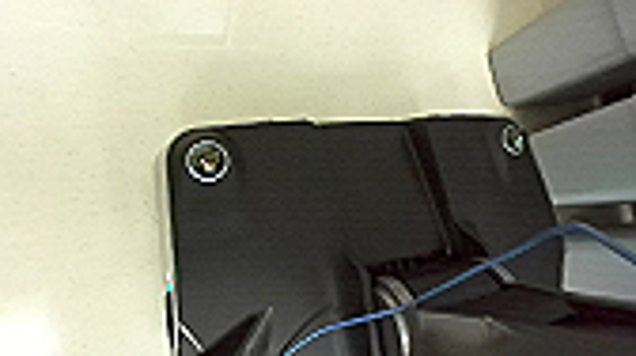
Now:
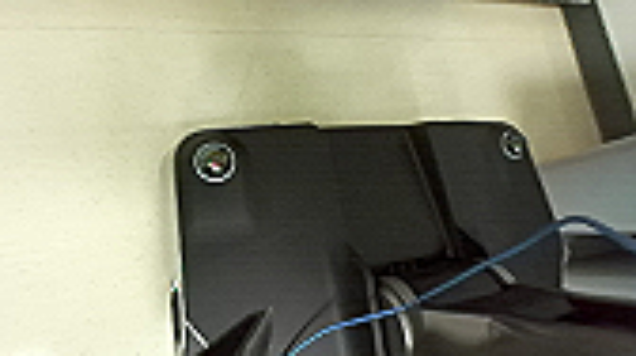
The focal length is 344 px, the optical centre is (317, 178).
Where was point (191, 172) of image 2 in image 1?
[183, 171]
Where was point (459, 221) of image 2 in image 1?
[459, 219]
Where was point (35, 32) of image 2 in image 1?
[24, 27]
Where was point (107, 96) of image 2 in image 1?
[99, 93]
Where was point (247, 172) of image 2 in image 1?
[241, 171]
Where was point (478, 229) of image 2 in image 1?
[478, 227]
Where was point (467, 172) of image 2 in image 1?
[467, 169]
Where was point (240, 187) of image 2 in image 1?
[233, 187]
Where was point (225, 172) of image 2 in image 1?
[217, 172]
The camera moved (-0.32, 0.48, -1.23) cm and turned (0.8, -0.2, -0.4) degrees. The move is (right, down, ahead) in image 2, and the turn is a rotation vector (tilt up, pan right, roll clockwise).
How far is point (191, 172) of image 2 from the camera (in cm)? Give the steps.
Match in image 1: (183, 171)
Lens distortion: small
Corrected for the turn = (183, 171) rotated by (-0.8, 0.2, 0.4) degrees = (184, 175)
Parallax in x = 184 - 191 = -7 px, too small to triangulate
Depth by eye ~ 45.6 cm
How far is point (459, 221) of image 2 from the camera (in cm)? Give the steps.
Match in image 1: (459, 219)
Lens distortion: small
Corrected for the turn = (459, 219) rotated by (-0.8, 0.2, 0.4) degrees = (460, 225)
Parallax in y = 225 - 221 = 4 px, too small to triangulate
Depth by eye ~ 55.8 cm
